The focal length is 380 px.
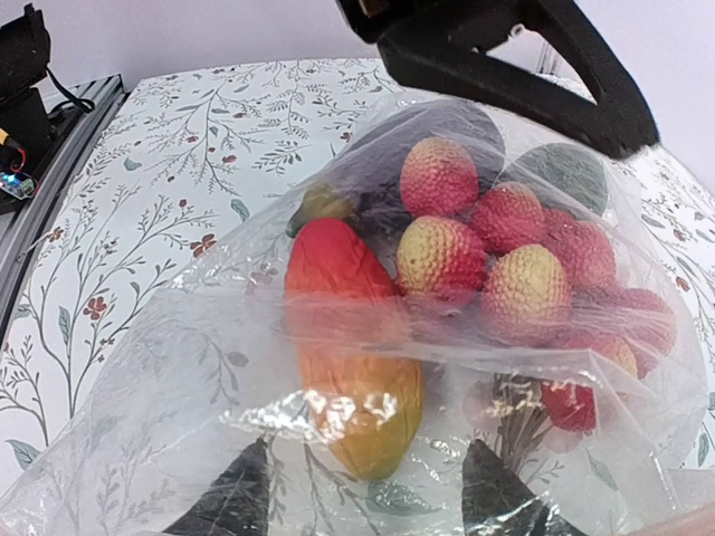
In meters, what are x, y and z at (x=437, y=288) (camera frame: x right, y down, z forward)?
(0.029, 0.009, 0.142)

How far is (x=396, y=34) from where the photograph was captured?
0.100 m

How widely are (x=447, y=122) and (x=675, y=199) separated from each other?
0.321 m

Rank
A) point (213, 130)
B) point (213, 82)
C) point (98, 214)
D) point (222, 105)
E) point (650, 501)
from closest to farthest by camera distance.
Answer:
point (650, 501), point (98, 214), point (213, 130), point (222, 105), point (213, 82)

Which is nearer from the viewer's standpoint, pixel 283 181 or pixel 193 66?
pixel 283 181

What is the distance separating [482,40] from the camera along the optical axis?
0.333 ft

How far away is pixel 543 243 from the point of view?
0.504ft

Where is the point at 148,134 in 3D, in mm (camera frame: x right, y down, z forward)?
(-202, -125, 311)

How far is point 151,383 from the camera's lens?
0.157m

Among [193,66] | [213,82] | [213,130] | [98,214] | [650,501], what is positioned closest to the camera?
[650,501]

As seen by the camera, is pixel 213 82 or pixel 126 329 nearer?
pixel 126 329

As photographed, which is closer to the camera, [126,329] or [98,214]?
[126,329]

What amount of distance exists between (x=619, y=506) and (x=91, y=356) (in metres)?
0.271

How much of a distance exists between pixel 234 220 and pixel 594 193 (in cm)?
22.3

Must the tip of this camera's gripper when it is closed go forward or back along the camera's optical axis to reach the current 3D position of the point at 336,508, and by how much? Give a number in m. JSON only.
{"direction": "forward", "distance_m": 0.036}

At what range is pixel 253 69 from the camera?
429mm

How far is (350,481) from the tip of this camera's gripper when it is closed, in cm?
5.6

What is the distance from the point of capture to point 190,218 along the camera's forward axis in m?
0.234

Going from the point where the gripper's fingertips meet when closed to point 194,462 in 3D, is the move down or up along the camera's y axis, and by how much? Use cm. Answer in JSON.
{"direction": "down", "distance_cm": 3.0}

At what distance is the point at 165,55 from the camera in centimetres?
44.3

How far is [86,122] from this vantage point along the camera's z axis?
33.4 cm

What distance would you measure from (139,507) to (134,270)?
135mm

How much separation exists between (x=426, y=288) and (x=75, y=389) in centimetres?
17.6

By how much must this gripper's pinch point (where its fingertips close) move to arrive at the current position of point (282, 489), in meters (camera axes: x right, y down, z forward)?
(-0.032, 0.037, 0.039)

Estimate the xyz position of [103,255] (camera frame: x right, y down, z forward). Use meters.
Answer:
(-0.165, -0.007, 0.207)

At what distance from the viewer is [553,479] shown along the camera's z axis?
0.134m

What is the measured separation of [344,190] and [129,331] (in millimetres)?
136
